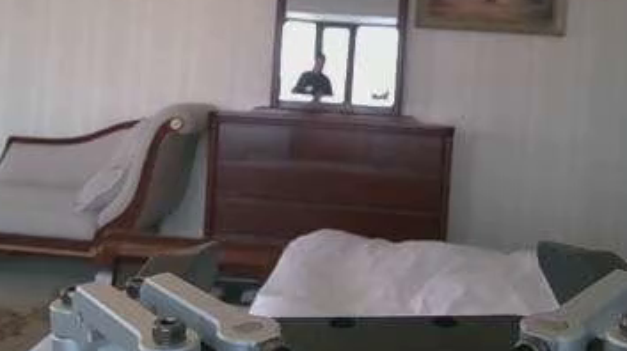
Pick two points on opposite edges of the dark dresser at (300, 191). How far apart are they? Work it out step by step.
True span ~ 111.4 cm
Endpoints: (208, 191), (448, 191)
Span in pixels = 448 - 208 = 240 px
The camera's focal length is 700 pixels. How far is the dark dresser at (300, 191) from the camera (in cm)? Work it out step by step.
Depth = focal length * true span / span in pixels = 700 * 111.4 / 240 = 324.9 cm
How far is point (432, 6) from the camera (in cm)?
370.3
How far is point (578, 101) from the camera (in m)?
3.69
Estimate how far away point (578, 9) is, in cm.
369.3
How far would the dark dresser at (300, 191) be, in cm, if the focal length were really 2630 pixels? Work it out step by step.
Depth = focal length * true span / span in pixels = 2630 * 111.4 / 240 = 1220.8 cm
